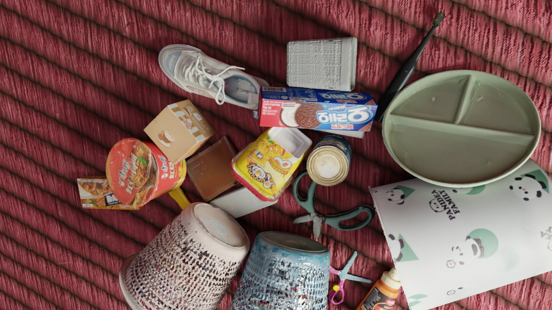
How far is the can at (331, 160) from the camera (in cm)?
73.2
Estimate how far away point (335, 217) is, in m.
0.78
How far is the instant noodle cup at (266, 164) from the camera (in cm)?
74.4
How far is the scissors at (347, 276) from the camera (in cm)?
84.4
